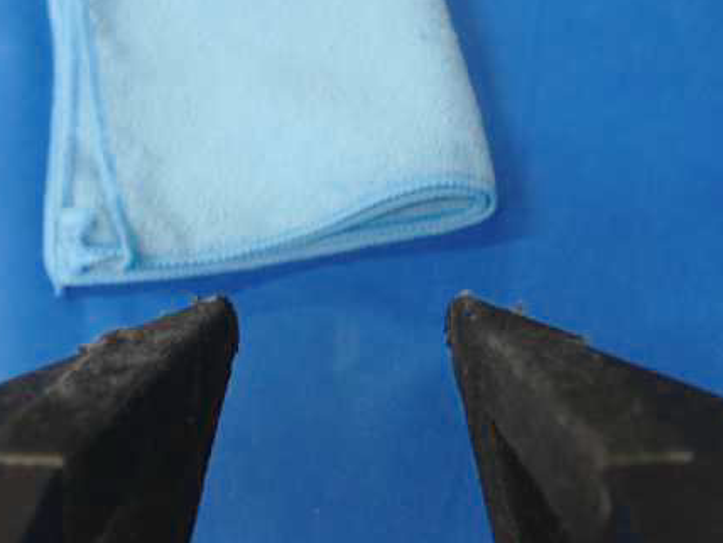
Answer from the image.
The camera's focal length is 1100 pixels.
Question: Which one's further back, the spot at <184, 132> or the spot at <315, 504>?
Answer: Looks like the spot at <184, 132>.

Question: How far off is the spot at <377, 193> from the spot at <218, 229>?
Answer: 5.2 cm or so.

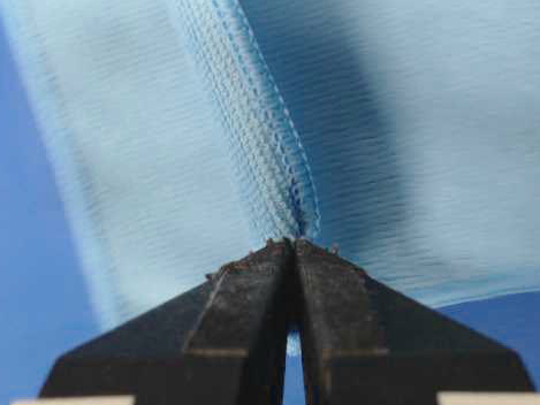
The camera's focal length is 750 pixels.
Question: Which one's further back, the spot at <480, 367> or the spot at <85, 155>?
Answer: Looks like the spot at <85, 155>.

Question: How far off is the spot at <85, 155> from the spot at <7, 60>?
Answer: 3.9 cm or so.

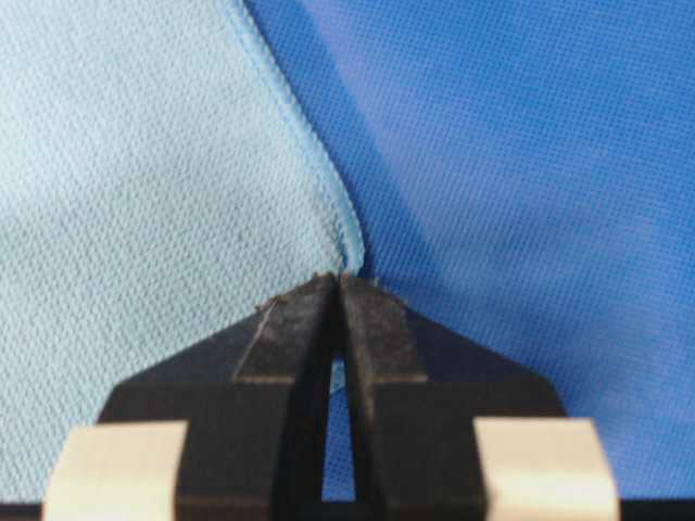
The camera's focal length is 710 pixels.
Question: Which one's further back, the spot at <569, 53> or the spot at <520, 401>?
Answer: Looks like the spot at <569, 53>.

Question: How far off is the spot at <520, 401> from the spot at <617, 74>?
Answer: 10.6 cm or so.

